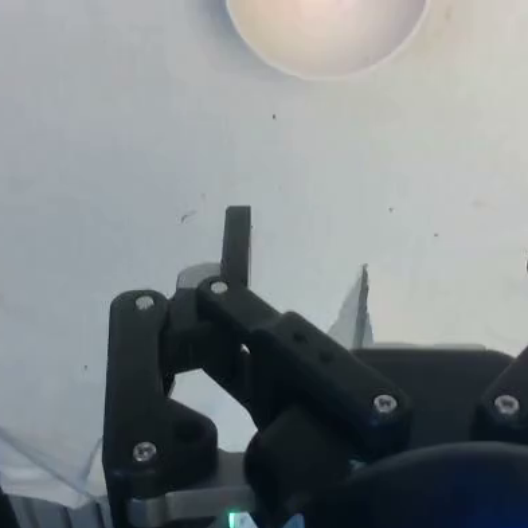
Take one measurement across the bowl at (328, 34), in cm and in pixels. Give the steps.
Physical size ≈ 9.8 cm
Edge pixels: (242, 39), (409, 39)
Apparent size = 409 - 242 = 167 px
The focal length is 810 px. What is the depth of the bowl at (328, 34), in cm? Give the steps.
Depth = focal length × physical size / apparent size = 810 × 9.8 / 167 = 47.5 cm
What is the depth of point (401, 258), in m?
0.675
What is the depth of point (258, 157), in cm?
60.8
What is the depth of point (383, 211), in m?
0.640
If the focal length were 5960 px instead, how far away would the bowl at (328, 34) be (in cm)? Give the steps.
Depth = focal length × physical size / apparent size = 5960 × 9.8 / 167 = 349.7 cm
